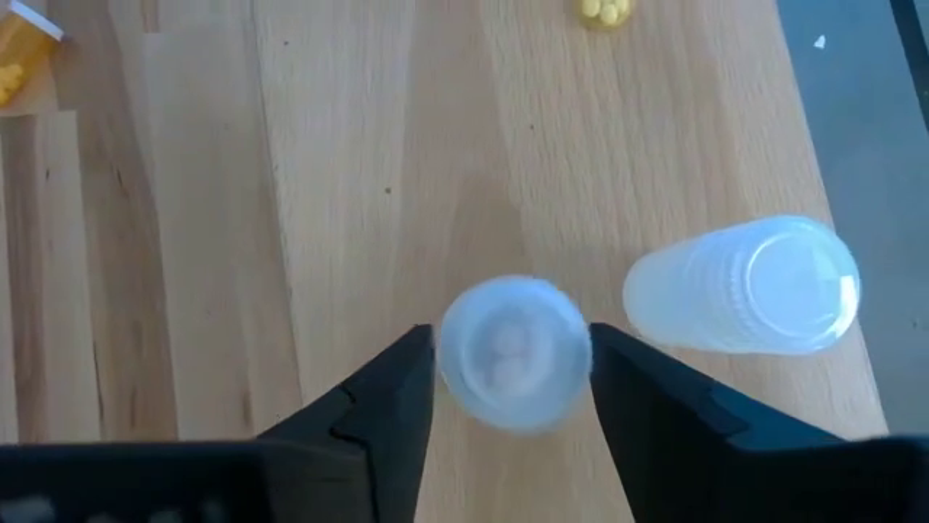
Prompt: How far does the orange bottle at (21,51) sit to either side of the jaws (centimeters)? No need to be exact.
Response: 29 centimeters left

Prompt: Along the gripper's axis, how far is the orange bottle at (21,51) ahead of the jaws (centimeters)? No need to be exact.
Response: about 22 centimeters

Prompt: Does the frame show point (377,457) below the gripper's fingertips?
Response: yes

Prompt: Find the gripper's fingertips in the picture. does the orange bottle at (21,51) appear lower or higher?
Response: higher

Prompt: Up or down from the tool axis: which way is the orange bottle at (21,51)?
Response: up

